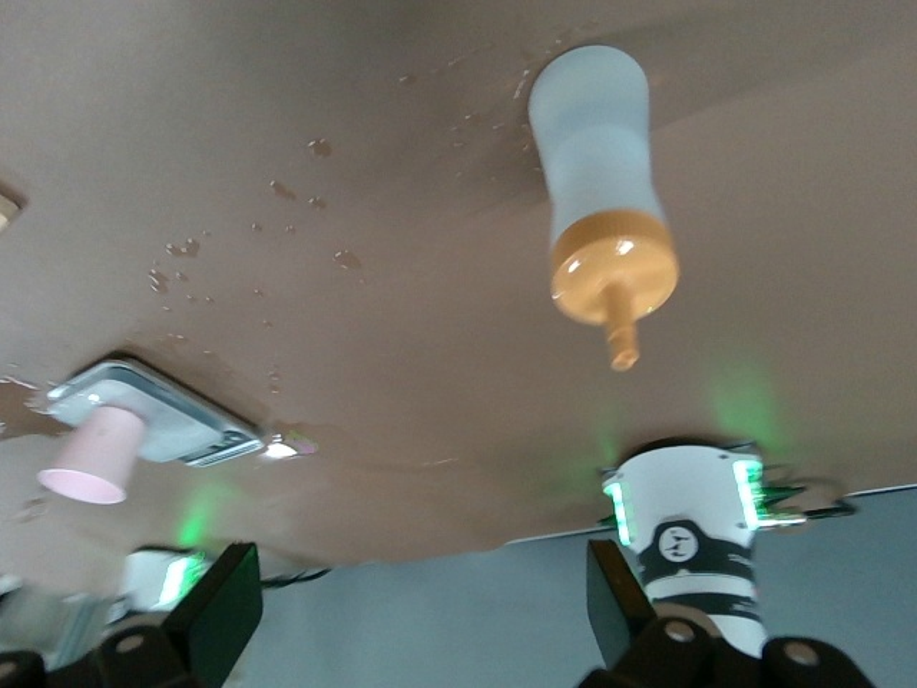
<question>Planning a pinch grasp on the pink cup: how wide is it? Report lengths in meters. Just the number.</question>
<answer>0.07</answer>
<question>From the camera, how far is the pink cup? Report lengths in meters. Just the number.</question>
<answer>0.55</answer>
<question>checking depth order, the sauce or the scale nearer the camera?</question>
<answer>sauce</answer>
